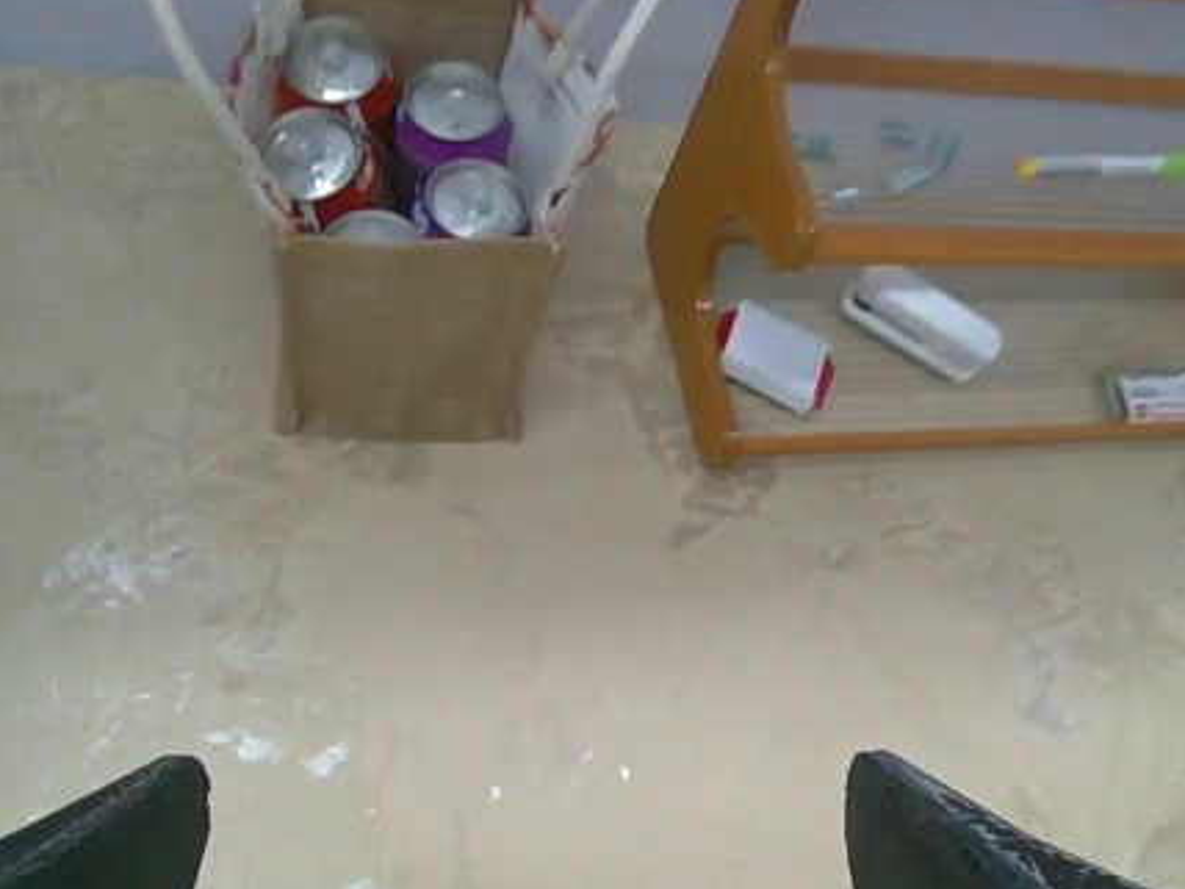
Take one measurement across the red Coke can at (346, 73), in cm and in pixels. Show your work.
Real size ≈ 6.2 cm
Opposite edges: (282, 55), (399, 88)
Apparent size = √((399 − 282)² + (88 − 55)²) = 122 px
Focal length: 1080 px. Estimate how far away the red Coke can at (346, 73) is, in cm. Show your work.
Distance = focal length × real size / apparent size = 1080 × 6.2 / 122 = 54.9 cm
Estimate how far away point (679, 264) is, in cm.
66.9
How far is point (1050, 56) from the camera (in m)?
0.653
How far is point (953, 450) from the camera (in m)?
0.718
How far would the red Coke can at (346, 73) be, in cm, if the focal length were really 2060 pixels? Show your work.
Distance = focal length × real size / apparent size = 2060 × 6.2 / 122 = 104.7 cm
